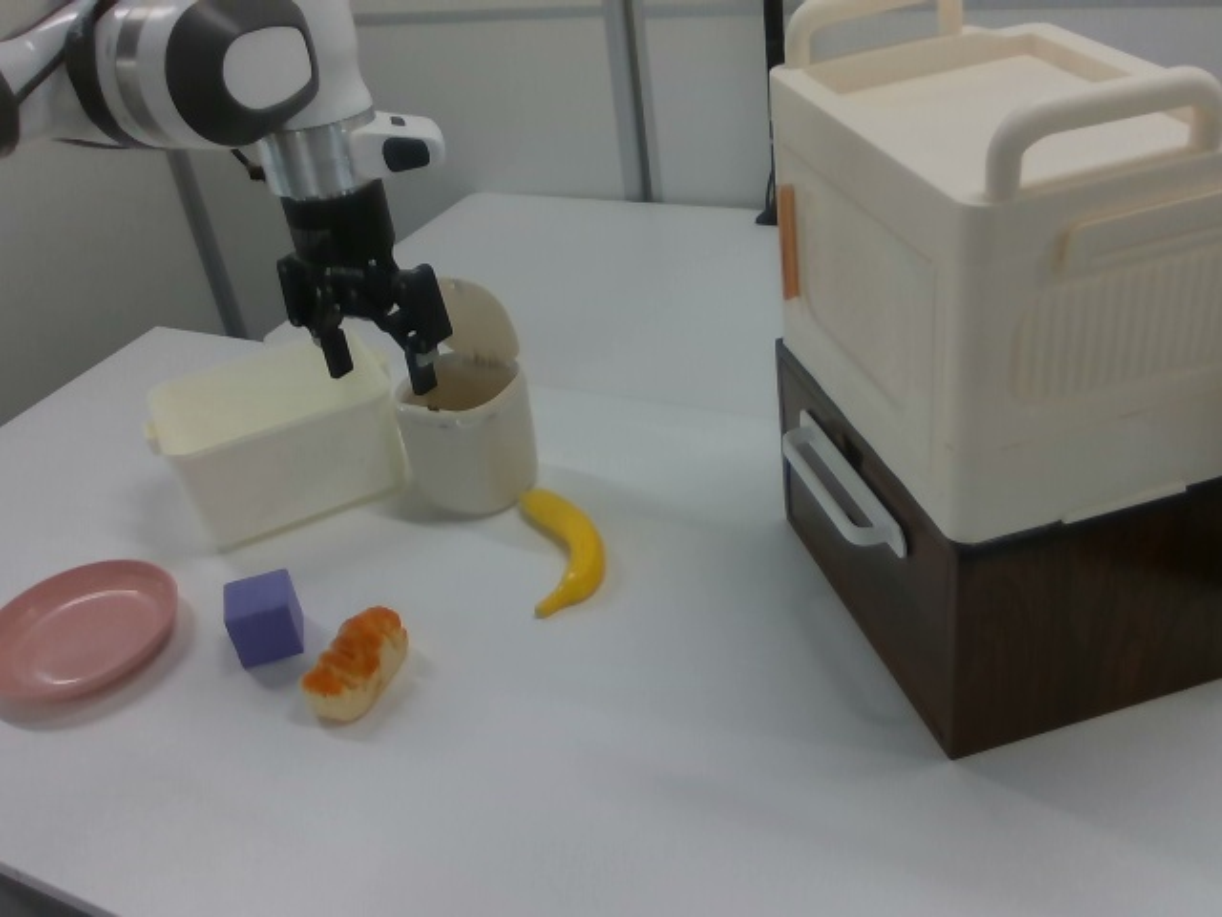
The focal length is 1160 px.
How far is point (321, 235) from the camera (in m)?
0.840
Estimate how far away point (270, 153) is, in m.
0.811
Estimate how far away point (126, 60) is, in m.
0.704
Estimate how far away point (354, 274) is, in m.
0.877
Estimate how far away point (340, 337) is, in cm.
95.2
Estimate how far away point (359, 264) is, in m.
0.867
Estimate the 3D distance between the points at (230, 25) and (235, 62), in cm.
2.1
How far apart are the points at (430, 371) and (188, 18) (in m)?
0.308
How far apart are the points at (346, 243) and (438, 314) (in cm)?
8.5
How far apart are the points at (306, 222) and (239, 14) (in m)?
0.165
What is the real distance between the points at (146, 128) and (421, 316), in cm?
22.4
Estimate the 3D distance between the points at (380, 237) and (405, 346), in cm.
8.4
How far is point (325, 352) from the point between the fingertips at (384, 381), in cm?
5.4
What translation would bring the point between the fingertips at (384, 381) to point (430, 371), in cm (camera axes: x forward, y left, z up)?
-3.9, -4.3, 0.5
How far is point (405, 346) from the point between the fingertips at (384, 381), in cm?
6.6
